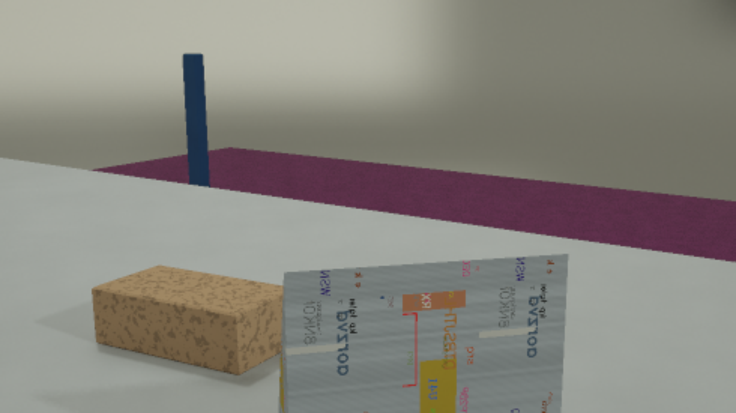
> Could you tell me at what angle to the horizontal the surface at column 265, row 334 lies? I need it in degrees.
90°
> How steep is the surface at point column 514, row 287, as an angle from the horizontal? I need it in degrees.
90°
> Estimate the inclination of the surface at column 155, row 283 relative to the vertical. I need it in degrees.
90°
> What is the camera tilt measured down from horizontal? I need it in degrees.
12°
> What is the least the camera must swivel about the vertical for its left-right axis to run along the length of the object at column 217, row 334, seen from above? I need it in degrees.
30°
